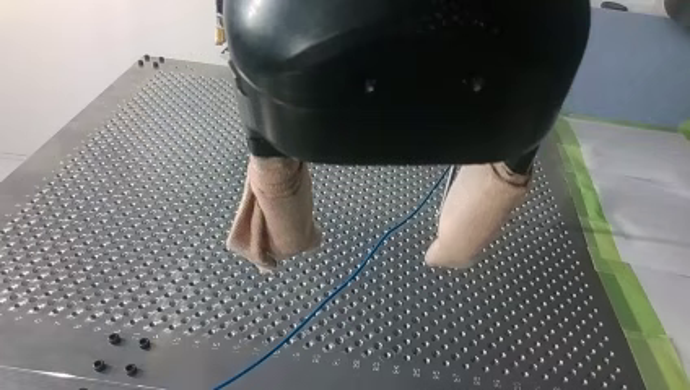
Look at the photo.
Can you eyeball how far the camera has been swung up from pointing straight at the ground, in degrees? 54
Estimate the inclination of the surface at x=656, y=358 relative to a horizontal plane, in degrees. 1
